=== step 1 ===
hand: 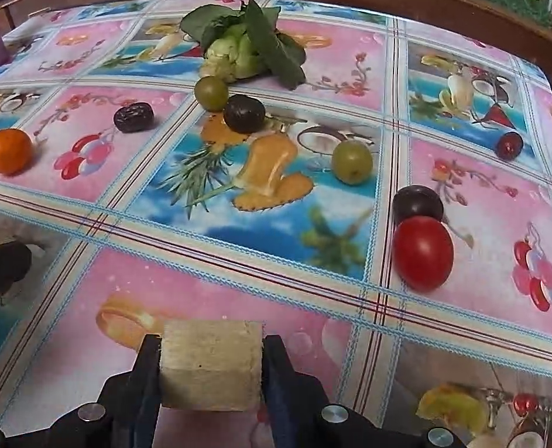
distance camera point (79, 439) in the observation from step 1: 57 mm
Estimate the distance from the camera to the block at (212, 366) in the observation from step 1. 95 mm
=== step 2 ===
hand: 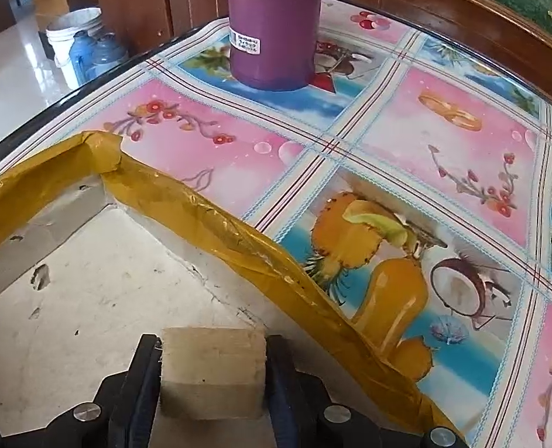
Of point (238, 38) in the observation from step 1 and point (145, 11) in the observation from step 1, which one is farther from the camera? Point (145, 11) in the observation from step 1
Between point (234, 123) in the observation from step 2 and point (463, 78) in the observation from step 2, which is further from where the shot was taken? Point (463, 78) in the observation from step 2
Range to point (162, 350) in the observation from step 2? 100 mm
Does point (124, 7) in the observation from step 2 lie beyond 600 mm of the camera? Yes
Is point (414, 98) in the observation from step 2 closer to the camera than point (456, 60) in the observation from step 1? Yes
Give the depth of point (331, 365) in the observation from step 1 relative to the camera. 133 mm
